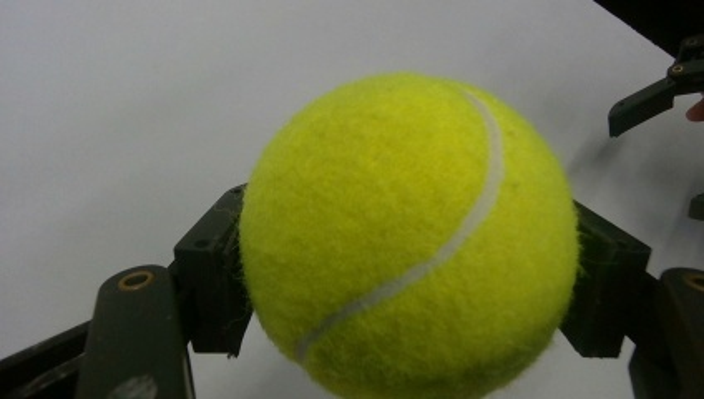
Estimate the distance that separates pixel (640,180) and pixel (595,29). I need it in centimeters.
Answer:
About 17.4 centimeters.
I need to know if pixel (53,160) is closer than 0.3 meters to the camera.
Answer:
Yes.
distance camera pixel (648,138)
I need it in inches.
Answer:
About 12.0 inches.
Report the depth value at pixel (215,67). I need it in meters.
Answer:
About 0.228 meters.
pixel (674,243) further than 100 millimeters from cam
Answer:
Yes.
